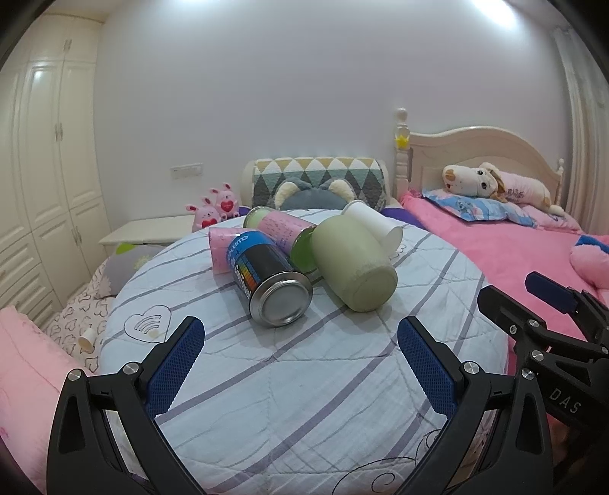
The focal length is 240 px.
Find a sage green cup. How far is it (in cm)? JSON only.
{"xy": [356, 267], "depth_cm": 22.0}
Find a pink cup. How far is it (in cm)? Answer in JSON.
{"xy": [220, 238], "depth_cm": 29.0}
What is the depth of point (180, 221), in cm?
137.4
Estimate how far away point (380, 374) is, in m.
0.163
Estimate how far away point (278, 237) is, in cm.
31.0
